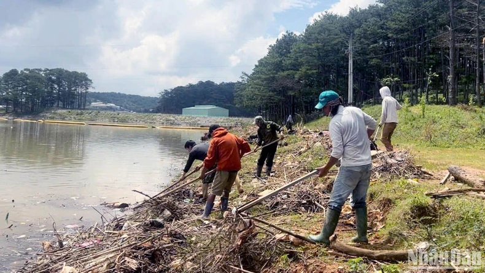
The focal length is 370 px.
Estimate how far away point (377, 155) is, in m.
8.227
